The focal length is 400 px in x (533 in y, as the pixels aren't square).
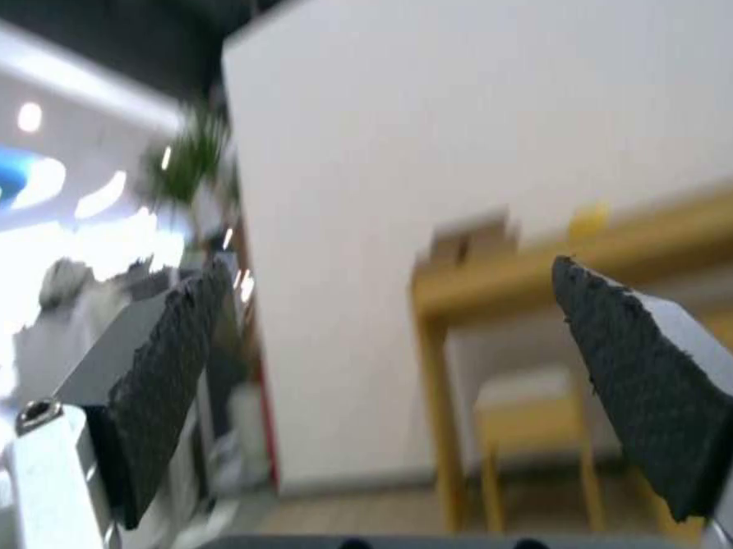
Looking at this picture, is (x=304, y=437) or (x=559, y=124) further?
(x=304, y=437)

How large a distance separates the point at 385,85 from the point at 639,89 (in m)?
1.093

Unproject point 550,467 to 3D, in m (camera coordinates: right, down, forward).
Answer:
(0.816, 0.645, 1.784)

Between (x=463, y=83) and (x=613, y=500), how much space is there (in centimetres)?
143.1

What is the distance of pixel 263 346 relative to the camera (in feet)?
7.726

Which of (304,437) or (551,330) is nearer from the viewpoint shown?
(551,330)

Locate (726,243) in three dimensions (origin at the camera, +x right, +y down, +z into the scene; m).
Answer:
(1.227, -0.080, 1.380)

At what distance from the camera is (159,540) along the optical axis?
226.0cm

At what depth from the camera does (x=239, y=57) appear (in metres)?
2.364

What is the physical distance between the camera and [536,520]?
151.8 cm

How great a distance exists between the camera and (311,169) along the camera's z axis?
86.64 inches

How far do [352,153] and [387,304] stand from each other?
2.035ft

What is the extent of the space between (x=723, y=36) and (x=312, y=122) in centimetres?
177.1

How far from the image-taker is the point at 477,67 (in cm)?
185.3

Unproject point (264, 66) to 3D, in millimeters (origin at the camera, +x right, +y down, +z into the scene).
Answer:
(-590, -903, 2292)

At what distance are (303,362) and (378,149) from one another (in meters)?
0.967

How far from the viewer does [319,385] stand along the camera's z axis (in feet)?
7.270

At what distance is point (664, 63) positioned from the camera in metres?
1.605

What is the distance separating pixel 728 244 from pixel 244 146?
225.0cm

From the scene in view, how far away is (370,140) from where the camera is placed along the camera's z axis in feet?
6.769
